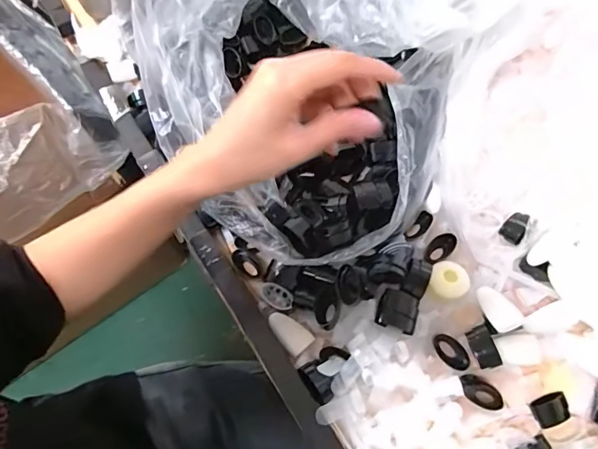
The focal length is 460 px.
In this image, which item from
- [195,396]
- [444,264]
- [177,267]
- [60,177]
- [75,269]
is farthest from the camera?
[177,267]

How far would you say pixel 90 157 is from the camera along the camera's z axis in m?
0.63

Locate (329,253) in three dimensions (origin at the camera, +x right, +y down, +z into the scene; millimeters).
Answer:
(26, 24, 395)

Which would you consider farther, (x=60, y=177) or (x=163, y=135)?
(x=60, y=177)

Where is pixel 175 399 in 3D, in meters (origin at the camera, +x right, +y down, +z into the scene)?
(-0.123, 0.174, 0.458)

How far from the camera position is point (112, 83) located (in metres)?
0.49

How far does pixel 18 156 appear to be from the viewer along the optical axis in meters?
0.56

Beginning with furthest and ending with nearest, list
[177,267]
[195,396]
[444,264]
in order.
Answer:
1. [177,267]
2. [195,396]
3. [444,264]

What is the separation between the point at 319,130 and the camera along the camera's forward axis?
0.30 m

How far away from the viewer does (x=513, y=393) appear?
37.4 cm

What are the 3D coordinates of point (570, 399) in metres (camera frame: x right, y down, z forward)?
(0.222, 0.143, 0.376)

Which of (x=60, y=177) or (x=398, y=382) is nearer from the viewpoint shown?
(x=398, y=382)

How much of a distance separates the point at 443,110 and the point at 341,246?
0.15 m

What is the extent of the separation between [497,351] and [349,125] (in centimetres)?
23.1

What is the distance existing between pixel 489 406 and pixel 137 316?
86.1 cm

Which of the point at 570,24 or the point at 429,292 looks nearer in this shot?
the point at 429,292

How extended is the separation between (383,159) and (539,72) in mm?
217

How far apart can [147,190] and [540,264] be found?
0.33 m

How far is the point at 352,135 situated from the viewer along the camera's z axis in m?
0.31

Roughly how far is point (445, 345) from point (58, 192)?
49.1cm

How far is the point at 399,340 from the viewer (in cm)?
38.5

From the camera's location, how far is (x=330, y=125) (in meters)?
0.30

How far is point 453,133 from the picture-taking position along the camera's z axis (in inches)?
16.31
